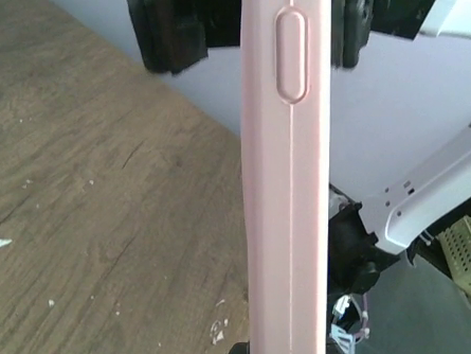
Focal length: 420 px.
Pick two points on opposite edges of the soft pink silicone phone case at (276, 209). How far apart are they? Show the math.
Real size ≈ 1.2 cm
Opposite edges: (246, 209), (327, 209)
Apparent size = 327 - 246 = 81 px
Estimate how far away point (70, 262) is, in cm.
39.0
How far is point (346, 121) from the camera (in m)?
0.756
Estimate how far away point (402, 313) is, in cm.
70.6
